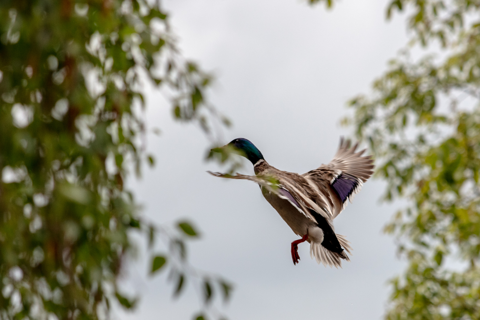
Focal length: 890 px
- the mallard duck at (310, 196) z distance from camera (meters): 2.3
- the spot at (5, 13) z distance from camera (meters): 1.5
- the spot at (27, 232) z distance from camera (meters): 1.5
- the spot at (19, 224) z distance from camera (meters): 1.5
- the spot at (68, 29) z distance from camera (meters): 1.5
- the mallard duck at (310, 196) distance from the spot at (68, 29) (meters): 1.0
